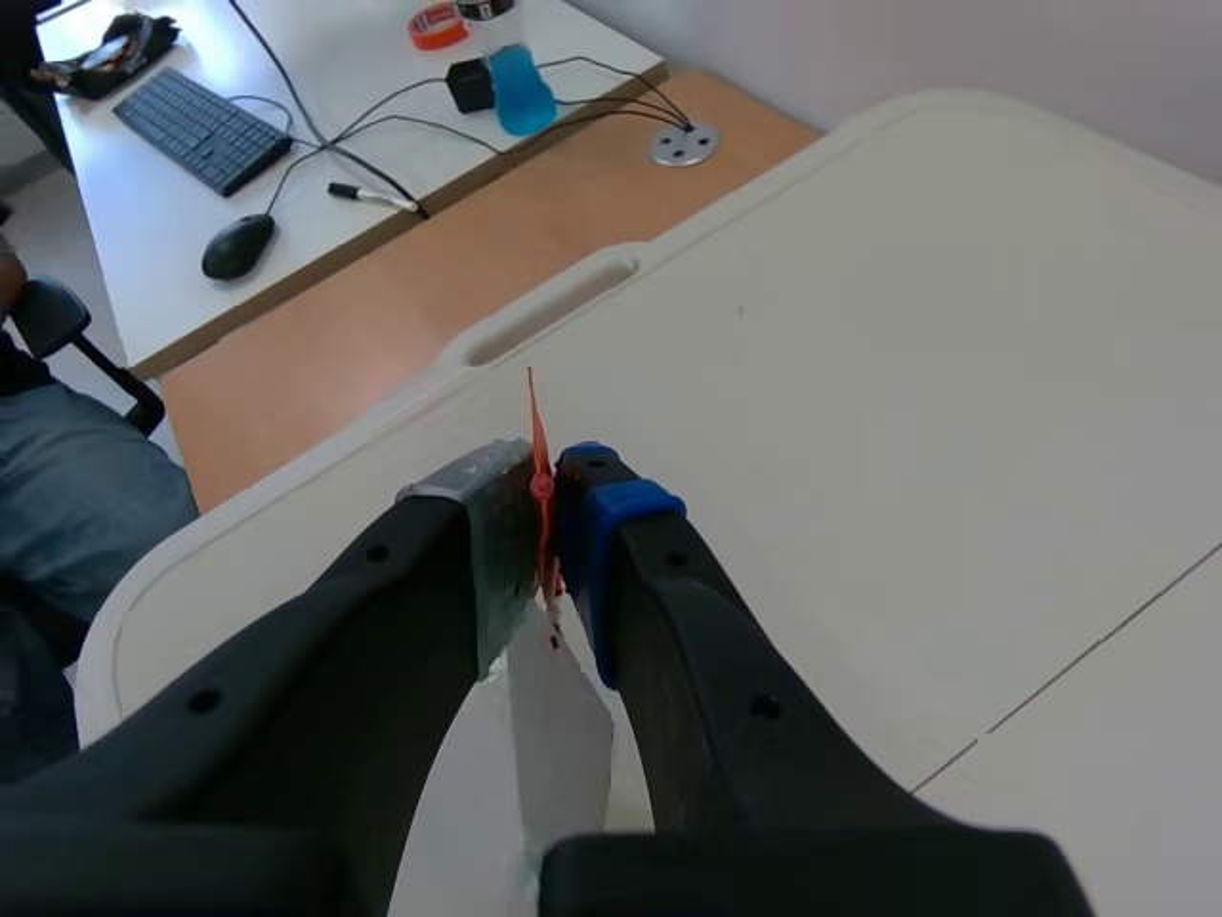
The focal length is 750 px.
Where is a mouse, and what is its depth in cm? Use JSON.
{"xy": [235, 249], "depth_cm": 83.1}
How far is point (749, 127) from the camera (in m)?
0.807
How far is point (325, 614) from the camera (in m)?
0.077
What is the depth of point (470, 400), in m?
0.356
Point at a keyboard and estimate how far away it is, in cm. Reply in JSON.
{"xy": [218, 142], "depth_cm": 99.9}
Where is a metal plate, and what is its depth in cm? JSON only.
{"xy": [676, 148], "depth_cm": 81.4}
